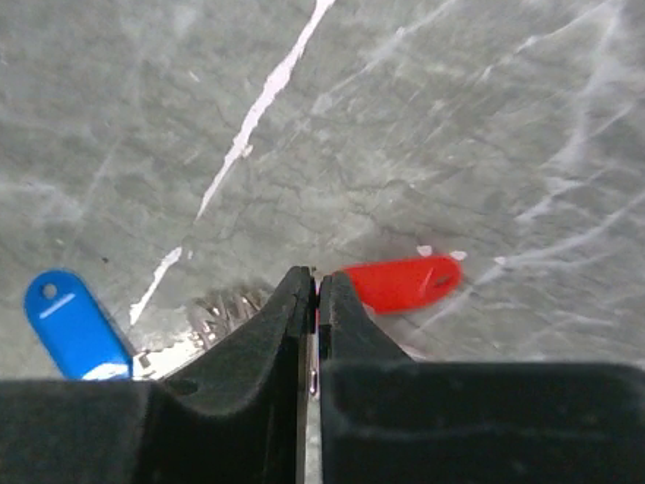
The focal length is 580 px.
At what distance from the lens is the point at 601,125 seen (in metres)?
0.174

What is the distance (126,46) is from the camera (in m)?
0.189

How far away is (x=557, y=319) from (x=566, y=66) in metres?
0.080

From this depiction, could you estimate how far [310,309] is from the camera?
0.387 ft

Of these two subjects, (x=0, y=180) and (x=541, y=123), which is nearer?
(x=541, y=123)

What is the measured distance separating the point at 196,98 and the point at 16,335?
4.03 inches

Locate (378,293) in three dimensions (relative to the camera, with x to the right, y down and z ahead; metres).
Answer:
(0.017, 0.016, 0.181)

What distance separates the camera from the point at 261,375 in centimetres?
8.1

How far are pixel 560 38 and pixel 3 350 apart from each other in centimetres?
21.2

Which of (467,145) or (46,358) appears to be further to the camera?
(46,358)

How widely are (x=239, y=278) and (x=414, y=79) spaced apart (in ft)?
0.282

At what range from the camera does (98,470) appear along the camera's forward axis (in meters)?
0.032

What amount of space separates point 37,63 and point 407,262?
5.53 inches

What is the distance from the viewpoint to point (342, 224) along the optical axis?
0.186 m

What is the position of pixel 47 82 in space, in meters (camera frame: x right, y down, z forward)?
(-0.093, -0.054, 0.194)

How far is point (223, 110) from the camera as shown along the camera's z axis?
18.8cm

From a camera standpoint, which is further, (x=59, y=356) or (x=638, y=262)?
(x=59, y=356)

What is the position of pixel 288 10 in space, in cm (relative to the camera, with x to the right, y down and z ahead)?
(-1.1, -7.5, 18.2)

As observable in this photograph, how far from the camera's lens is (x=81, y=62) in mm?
192

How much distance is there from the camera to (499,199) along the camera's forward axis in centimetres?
18.0

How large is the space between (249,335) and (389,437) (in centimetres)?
6.9
